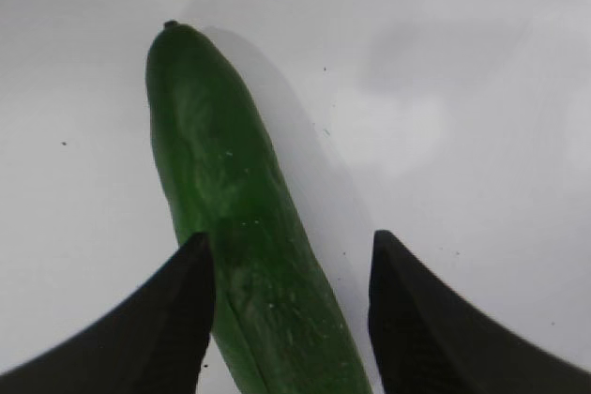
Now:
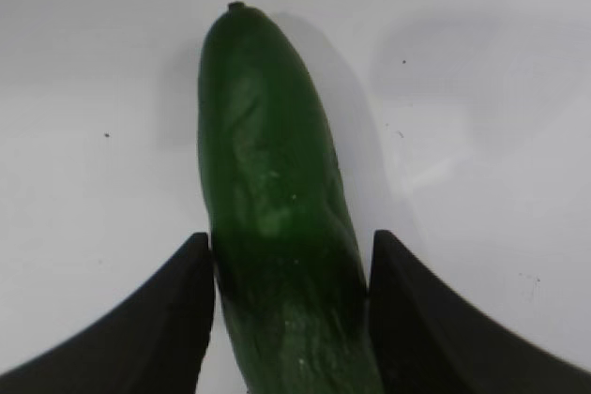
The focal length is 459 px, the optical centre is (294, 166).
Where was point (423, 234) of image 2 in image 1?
[371, 204]
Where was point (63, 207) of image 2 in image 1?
[41, 196]
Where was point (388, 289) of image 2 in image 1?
on the gripper
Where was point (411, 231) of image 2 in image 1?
[360, 201]
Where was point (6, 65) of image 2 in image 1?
out of view
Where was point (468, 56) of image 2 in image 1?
[397, 44]
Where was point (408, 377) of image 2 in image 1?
on the gripper
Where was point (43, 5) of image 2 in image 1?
[13, 13]
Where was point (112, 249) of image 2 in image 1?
[89, 232]
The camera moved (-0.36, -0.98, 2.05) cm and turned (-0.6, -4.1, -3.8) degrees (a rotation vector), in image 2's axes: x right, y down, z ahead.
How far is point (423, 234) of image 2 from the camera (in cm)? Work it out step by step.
Same point in image 1: (371, 204)
Lens distortion: small
Corrected for the turn = (371, 204) rotated by (0.6, 4.1, 3.8) degrees = (403, 206)
Parallax in y = 206 - 234 = -28 px
Pixels from centre = 206 - 166 = 40 px
Depth = (focal length × move down - pixels from centre × move ahead) / parallax = (459 × (-0.98) - 40 × 2.05) / (-28) = (-449.82 - 82) / (-28) = -531.82 / (-28) = 19.0 cm
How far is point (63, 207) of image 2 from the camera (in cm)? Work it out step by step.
Same point in image 1: (41, 196)
Lens distortion: small
Corrected for the turn = (41, 196) rotated by (0.6, 4.1, 3.8) degrees = (81, 175)
Parallax in y = 175 - 207 = -32 px
Pixels from centre = 175 - 166 = 9 px
Depth = (focal length × move down - pixels from centre × move ahead) / parallax = (459 × (-0.98) - 9 × 2.05) / (-32) = (-449.82 - 18.45) / (-32) = -468.27 / (-32) = 14.6 cm
